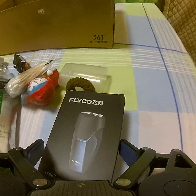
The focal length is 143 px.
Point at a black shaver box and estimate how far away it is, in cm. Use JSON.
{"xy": [87, 128], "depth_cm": 13.3}
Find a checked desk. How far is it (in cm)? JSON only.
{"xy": [158, 97], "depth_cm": 21.8}
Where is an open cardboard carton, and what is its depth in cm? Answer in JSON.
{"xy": [51, 23], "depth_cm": 24.3}
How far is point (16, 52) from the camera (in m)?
0.320
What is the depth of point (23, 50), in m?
0.314
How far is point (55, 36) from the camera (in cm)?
27.4
